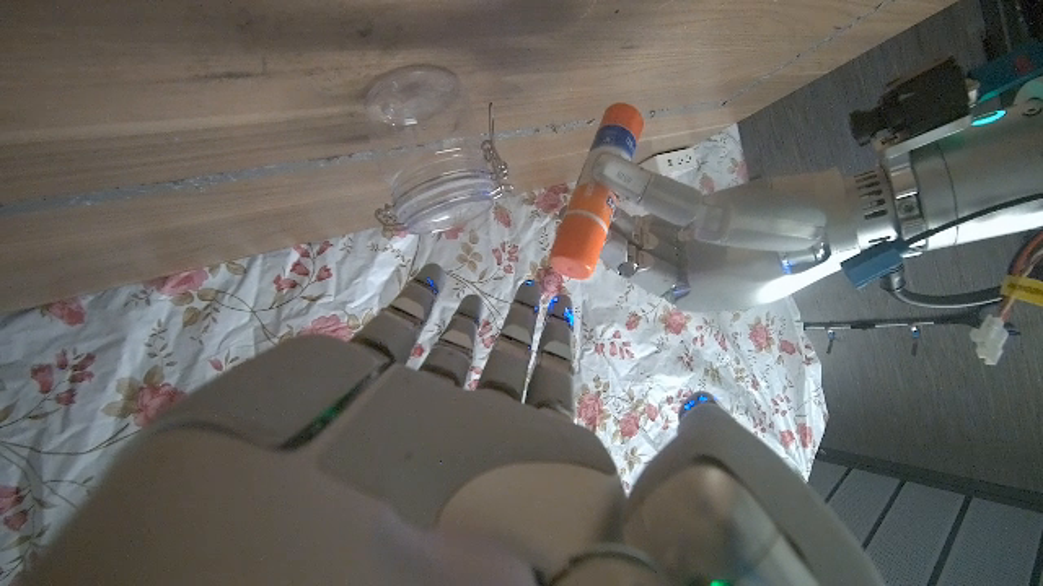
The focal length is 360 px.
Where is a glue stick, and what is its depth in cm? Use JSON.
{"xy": [580, 236], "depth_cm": 20.4}
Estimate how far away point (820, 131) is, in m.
1.57
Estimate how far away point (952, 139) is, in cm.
17.5
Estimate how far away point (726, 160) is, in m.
0.93
